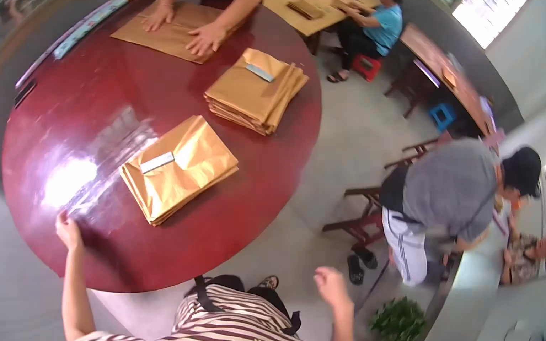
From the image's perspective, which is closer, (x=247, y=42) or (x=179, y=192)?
(x=179, y=192)

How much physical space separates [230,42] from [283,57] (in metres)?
0.338

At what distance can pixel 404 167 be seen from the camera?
90.9 cm

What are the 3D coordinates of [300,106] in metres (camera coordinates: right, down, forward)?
(0.084, -0.196, 0.649)

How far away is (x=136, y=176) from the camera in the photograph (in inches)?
18.34

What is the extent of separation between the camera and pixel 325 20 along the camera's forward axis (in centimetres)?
139.7

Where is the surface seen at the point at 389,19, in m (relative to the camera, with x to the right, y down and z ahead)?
(1.031, -1.287, 1.355)

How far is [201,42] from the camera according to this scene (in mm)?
655

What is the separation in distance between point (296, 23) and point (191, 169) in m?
1.326

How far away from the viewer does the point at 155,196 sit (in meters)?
0.458

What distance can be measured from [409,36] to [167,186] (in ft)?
8.004

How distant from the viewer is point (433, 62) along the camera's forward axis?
63.05 inches

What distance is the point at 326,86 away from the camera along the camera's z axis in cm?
168.8

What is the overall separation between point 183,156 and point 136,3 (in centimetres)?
100.3

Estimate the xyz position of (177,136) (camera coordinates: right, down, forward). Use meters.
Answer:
(-0.247, -0.086, 0.529)

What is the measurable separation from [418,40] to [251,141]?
2282 millimetres

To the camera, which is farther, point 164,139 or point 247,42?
point 247,42

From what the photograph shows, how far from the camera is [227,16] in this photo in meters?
0.648

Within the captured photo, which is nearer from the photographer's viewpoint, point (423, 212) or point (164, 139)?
point (164, 139)

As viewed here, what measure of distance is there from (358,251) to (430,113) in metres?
1.766

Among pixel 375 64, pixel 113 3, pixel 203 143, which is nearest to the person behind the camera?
pixel 203 143

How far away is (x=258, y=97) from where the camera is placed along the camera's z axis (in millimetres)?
579

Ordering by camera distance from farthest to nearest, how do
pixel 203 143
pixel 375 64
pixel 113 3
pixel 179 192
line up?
pixel 375 64
pixel 113 3
pixel 203 143
pixel 179 192
